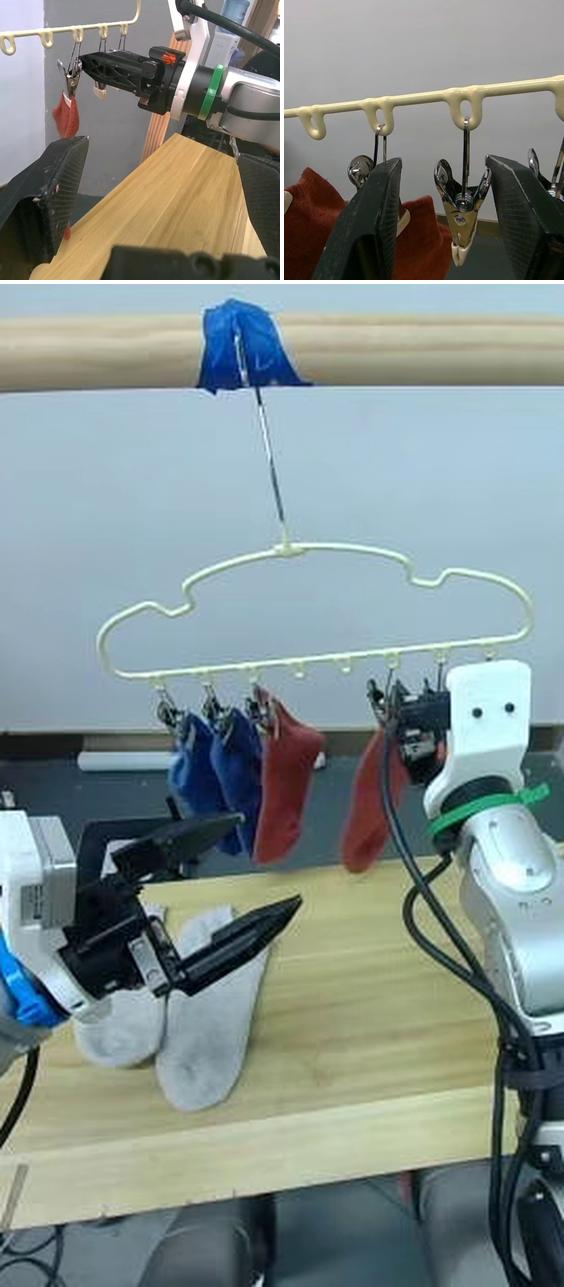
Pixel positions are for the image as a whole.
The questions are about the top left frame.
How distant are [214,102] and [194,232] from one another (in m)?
0.289

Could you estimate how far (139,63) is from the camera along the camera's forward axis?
20.0 centimetres

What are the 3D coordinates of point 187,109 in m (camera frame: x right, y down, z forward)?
(0.042, -0.027, 0.203)

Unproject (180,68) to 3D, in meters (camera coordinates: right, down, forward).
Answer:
(0.035, -0.062, 0.195)

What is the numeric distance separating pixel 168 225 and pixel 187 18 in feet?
1.113

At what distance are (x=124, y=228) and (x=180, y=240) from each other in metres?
0.096

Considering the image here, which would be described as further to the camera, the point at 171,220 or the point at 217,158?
the point at 217,158

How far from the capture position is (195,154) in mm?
636

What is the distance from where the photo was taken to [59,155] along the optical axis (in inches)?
3.02

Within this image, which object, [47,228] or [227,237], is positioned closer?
[47,228]

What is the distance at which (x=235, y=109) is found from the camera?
0.185m

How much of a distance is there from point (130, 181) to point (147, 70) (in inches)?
13.45

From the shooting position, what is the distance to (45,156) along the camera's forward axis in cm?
7.6

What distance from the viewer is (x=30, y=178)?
67 mm

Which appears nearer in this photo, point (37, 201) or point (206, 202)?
point (37, 201)

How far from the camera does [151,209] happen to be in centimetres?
43.4

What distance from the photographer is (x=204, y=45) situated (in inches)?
7.23
